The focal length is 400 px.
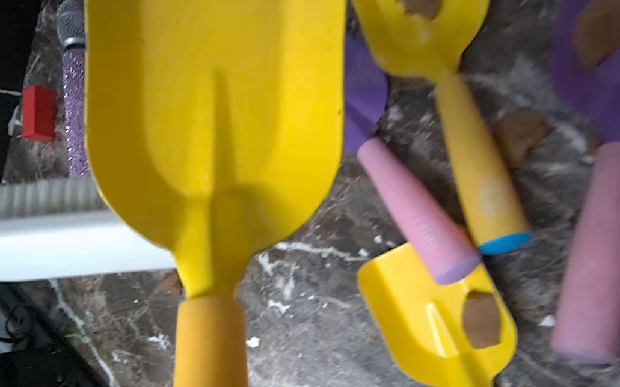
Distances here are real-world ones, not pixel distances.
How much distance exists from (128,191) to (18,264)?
0.247 feet

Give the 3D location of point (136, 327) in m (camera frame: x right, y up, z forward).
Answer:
(-0.179, -0.128, 0.381)

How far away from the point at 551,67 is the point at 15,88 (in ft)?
2.125

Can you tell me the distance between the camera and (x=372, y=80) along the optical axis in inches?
12.37

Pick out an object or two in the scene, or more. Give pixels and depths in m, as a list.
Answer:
- hand trowel (214, 54): 0.110 m
- brush (57, 243): 0.127 m

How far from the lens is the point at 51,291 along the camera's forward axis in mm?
447

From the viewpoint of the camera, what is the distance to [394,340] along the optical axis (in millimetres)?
275

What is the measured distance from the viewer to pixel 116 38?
10.1 cm

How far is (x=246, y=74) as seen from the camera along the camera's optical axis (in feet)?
0.369

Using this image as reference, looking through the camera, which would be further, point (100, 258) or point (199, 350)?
point (100, 258)

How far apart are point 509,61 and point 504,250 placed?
10.7cm

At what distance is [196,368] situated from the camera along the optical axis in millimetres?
82

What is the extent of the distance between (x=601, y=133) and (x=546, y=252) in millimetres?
61

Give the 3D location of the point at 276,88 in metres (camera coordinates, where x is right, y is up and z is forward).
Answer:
(-0.010, 0.025, 0.115)

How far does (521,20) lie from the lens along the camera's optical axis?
29.2cm

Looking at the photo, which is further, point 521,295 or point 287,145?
point 521,295

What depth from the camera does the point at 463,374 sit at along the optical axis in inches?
10.26

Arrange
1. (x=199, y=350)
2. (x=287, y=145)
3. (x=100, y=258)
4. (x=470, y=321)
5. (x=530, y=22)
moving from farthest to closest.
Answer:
(x=530, y=22) → (x=470, y=321) → (x=100, y=258) → (x=287, y=145) → (x=199, y=350)
